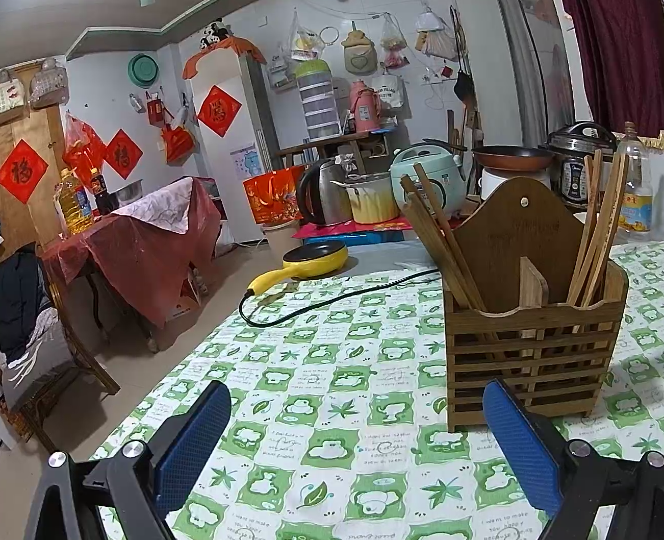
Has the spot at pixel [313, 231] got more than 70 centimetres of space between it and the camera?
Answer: yes
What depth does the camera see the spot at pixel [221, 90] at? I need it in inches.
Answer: About 80.9 inches from the camera.
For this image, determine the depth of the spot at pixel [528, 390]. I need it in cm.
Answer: Its depth is about 19.6 centimetres.
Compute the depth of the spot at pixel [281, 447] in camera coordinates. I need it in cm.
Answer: Estimated at 25.1 centimetres.
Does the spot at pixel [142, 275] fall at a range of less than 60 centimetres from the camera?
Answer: no
